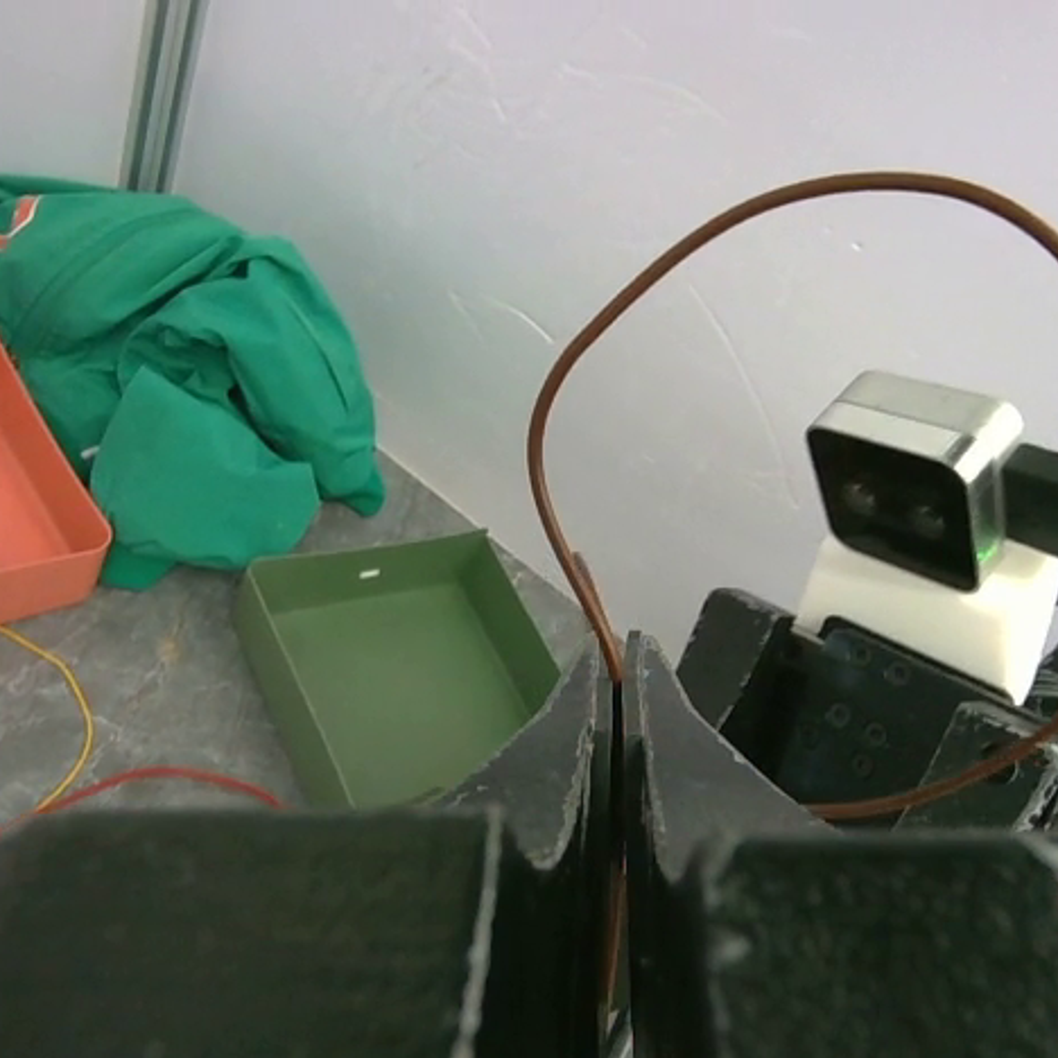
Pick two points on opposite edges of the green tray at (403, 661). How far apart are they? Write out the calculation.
Real span ≈ 19.4 cm
Edge pixels: (271, 709), (520, 603)
Apparent span = √((520 - 271)² + (709 - 603)²) = 271 px
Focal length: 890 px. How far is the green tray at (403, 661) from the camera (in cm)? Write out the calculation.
Distance from the camera = focal length × real span / apparent span = 890 × 19.4 / 271 = 63.7 cm
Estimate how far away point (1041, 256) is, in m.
0.55
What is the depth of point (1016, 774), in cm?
16.9
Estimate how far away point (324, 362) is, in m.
0.63
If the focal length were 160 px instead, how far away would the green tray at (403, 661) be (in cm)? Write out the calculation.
Distance from the camera = focal length × real span / apparent span = 160 × 19.4 / 271 = 11.5 cm
